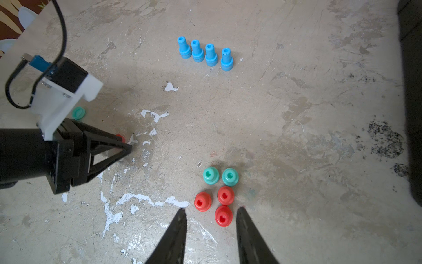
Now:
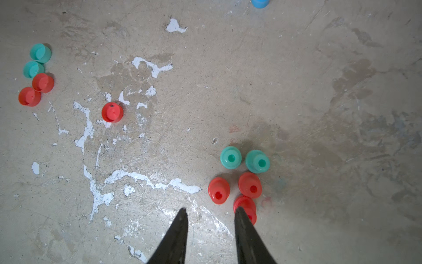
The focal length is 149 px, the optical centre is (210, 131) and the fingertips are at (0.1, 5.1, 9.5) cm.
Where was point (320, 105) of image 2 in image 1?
[275, 131]
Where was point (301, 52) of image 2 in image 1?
[257, 96]
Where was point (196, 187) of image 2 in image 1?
[186, 202]
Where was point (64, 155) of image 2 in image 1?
[87, 185]
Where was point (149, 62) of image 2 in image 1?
[152, 112]
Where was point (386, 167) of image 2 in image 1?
[331, 174]
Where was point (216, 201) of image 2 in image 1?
[202, 212]
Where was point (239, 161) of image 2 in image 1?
[217, 178]
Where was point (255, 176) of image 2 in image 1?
[230, 188]
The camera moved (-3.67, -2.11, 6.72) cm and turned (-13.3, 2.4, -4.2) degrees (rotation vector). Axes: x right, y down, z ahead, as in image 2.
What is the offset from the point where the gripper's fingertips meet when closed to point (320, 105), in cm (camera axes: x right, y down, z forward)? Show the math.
In image 1: (275, 131)
Lens distortion: small
Corrected for the turn = (275, 131) rotated by (13.3, -2.4, 4.2) degrees = (270, 101)
Parallax in x = 270 - 320 = -50 px
Pixels from centre = 270 - 210 = 60 px
Depth = (focal length * move right - pixels from centre * move ahead) / parallax = (149 * (-3.67) - 60 * 6.72) / (-50) = (-546.83 - 403.2) / (-50) = -950.03 / (-50) = 19.0 cm
Right of the camera: about 14.1 cm
Down from the camera: about -3.1 cm
Offset = (right, down, depth) - fingertips = (14.1, -3.1, 19.0) - (0.1, 5.1, 9.5) = (14.0, -8.2, 9.5) cm
If I closed now, would that point be between the fingertips? no
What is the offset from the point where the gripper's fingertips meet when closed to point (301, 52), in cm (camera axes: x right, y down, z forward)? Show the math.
In image 1: (257, 96)
Lens distortion: small
Corrected for the turn = (257, 96) rotated by (13.3, -2.4, 4.2) degrees = (258, 61)
Parallax in x = 258 - 301 = -43 px
Pixels from centre = 258 - 210 = 48 px
Depth = (focal length * move right - pixels from centre * move ahead) / parallax = (149 * (-3.67) - 48 * 6.72) / (-43) = (-546.83 - 322.56) / (-43) = -869.39 / (-43) = 20.2 cm
Right of the camera: about 12.5 cm
Down from the camera: about -9.9 cm
Offset = (right, down, depth) - fingertips = (12.5, -9.9, 20.2) - (0.1, 5.1, 9.5) = (12.4, -15.0, 10.7) cm
If I closed now, would that point be between the fingertips? no
